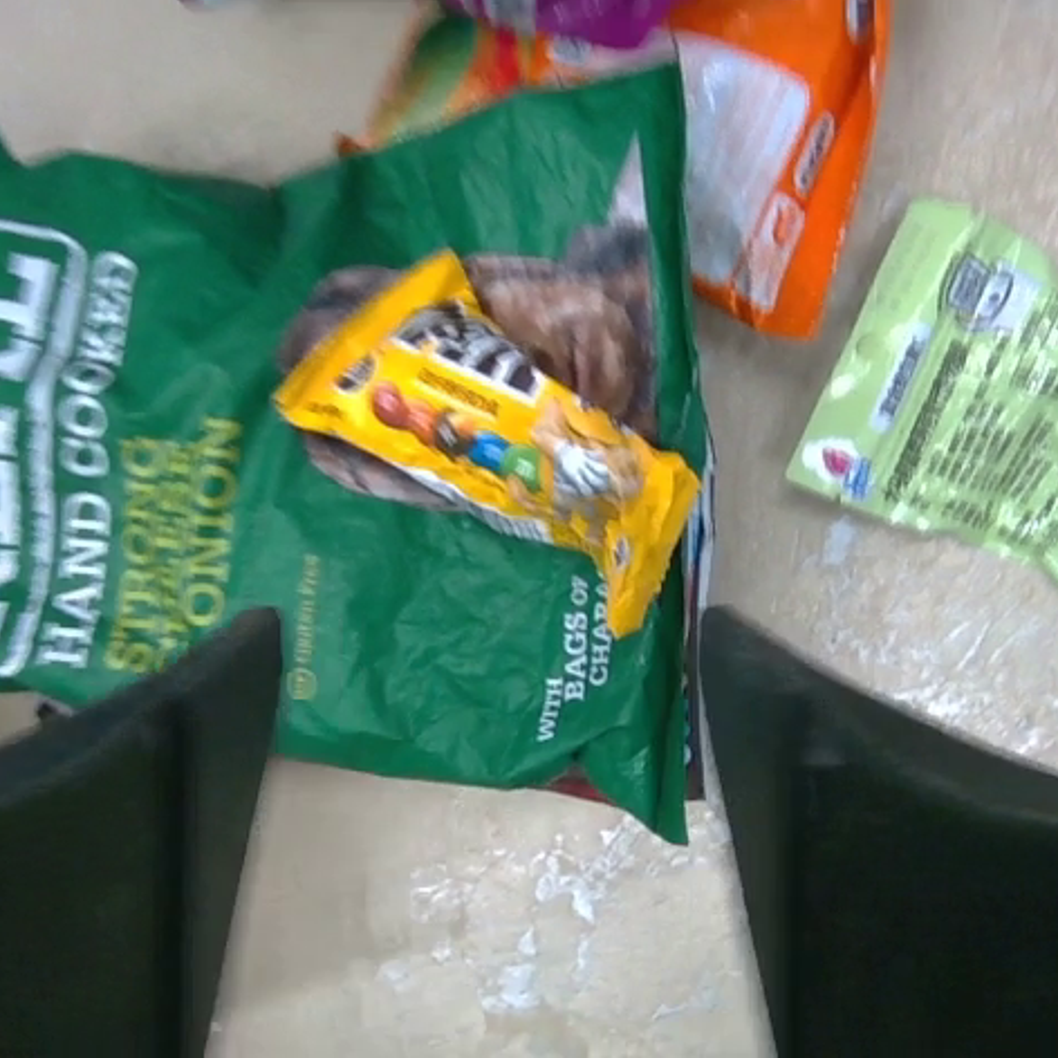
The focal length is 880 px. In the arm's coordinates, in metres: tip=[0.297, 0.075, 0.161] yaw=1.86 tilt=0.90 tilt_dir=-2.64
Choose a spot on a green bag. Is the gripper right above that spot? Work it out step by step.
Green bag: pixel (101, 543)
Spot straight below the gripper: (572, 587)
Error right in the picture ~ -0.133 m
Error up in the picture ~ 0.011 m
Picture right, in the arm's axes = (cos(yaw), sin(yaw)) = (cos(1.86), sin(1.86)) = (-0.285, 0.958)
Picture up, in the arm's axes = (-sin(yaw), cos(yaw)) = (-0.958, -0.285)
Move = error right * picture right + error up * picture up = -0.133 * (-0.285, 0.958) + 0.011 * (-0.958, -0.285) = (0.027, -0.131) m
New position = tip + move = (0.297, 0.075) + (0.027, -0.131) = (0.324, -0.056) m
Distance to move = sqrt(0.027**2 + (-0.131)**2) = 0.134 m
Lined up (within 0.02 m)? 0.134 >= 0.02, so no
